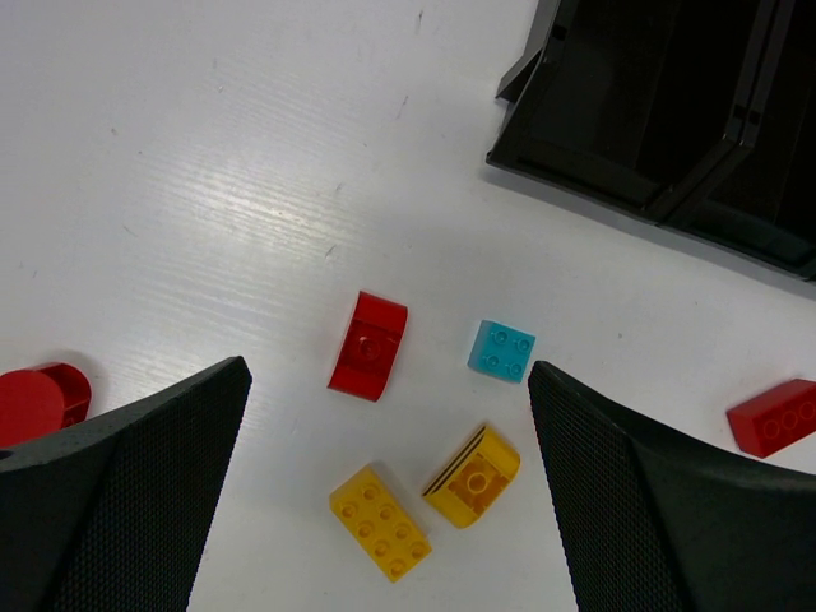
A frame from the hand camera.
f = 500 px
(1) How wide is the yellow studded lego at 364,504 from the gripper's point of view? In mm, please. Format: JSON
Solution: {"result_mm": 31}
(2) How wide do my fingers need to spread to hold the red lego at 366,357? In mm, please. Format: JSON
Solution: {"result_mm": 31}
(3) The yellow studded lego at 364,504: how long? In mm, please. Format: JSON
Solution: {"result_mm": 66}
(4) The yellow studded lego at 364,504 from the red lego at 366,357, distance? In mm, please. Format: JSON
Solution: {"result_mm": 88}
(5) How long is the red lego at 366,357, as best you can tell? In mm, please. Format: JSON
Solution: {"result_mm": 59}
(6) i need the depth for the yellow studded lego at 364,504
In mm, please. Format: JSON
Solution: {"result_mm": 297}
